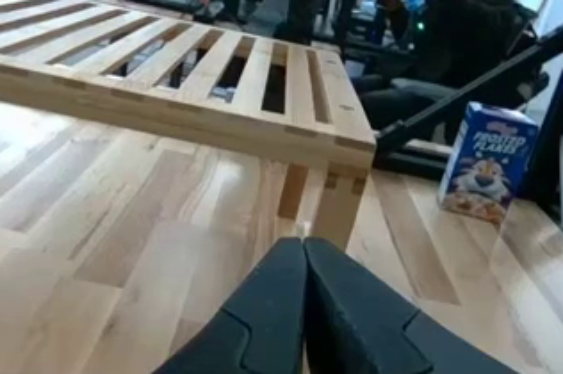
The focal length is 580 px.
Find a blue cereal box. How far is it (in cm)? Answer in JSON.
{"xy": [494, 143], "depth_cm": 63.9}
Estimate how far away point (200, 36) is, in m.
0.447
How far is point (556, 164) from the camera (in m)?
0.748
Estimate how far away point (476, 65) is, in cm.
196.8
